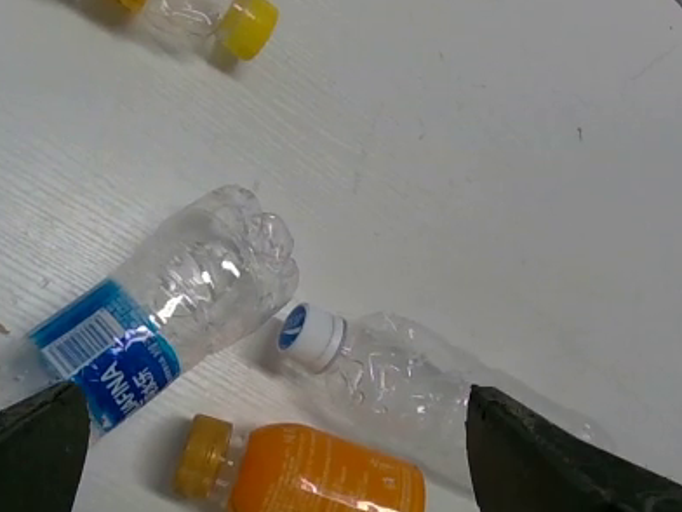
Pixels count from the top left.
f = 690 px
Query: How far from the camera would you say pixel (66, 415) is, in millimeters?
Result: Looks like 132mm.
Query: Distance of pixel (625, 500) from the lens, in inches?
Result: Close to 3.2in.
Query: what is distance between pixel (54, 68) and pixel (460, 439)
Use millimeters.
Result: ~308mm
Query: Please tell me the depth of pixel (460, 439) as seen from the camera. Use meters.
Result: About 0.417m.
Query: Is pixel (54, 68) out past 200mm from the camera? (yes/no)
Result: Yes.
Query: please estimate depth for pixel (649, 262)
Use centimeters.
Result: Its depth is about 52.7cm.
